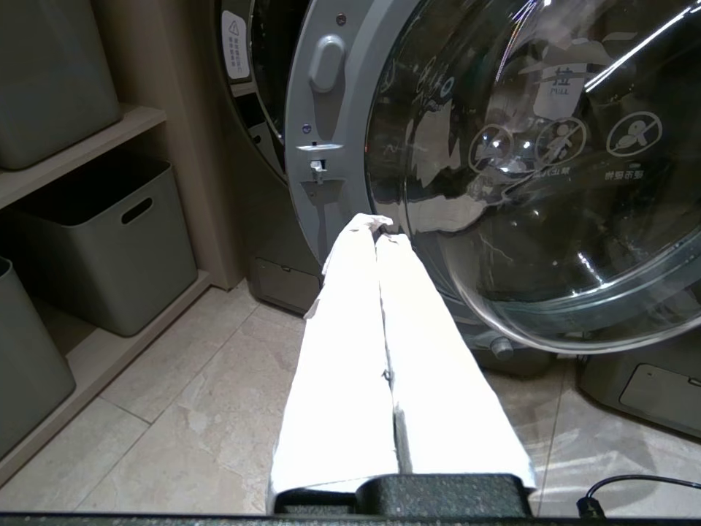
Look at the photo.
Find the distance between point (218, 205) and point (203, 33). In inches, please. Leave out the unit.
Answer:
14.0
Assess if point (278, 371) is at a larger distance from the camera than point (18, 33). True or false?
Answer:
True.
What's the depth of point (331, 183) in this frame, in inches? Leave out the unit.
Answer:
18.3
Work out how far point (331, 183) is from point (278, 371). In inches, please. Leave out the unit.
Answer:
24.7
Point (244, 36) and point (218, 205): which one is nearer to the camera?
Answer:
point (244, 36)
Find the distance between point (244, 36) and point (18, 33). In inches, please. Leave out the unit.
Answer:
13.2
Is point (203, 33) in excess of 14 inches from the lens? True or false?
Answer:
True.
